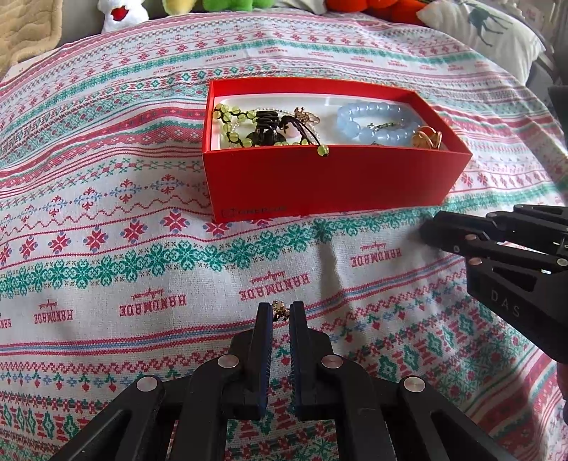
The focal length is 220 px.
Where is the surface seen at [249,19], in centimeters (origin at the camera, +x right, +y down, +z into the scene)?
(-5.7, -36.3, 31.5)

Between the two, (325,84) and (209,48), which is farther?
(209,48)

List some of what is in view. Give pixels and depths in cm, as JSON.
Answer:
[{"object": "patterned bedspread", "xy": [142, 248], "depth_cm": 13.9}, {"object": "black hair clip", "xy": [265, 124], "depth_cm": 14.4}, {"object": "small gold trinket", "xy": [279, 311], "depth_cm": 13.5}]

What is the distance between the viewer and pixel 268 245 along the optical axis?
15.9 cm

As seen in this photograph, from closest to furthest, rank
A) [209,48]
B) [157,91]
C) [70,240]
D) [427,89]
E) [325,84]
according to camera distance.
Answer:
[70,240] → [325,84] → [157,91] → [209,48] → [427,89]

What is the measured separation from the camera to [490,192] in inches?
8.15

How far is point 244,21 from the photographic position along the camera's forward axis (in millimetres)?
312

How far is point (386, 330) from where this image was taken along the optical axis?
0.14 m

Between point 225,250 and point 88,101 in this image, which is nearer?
point 225,250

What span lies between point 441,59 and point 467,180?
35.3 centimetres

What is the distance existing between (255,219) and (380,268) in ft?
0.29

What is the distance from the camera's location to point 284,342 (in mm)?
129

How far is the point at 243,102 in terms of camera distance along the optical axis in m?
0.18

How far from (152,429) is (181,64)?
38.3 cm

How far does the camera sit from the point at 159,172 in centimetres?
16.9

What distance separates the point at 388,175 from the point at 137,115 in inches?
8.91

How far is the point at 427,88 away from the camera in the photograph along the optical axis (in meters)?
0.33

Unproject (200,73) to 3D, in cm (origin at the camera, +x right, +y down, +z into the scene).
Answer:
(-9.4, -18.7, 24.1)
